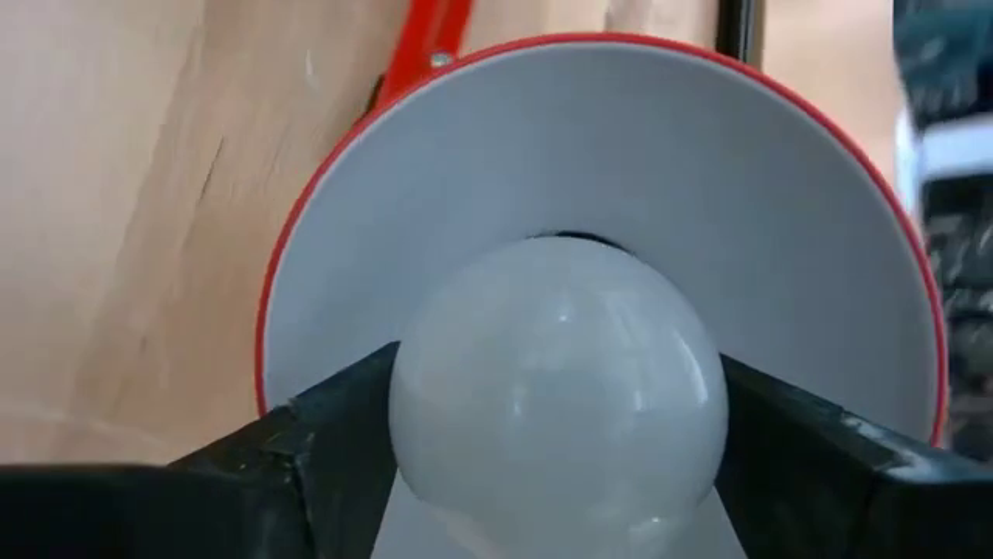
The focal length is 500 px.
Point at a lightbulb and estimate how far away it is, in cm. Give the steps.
Position in the image: (557, 373)
Endpoints: (390, 397), (726, 397)
Span in pixels = 726 - 390 = 336 px
Physical span: about 5.5 cm
Distance from the camera = focal length * physical span / span in pixels = 500 * 5.5 / 336 = 8.2 cm
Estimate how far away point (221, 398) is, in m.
0.14
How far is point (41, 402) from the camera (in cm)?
11.3
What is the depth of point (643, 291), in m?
0.08
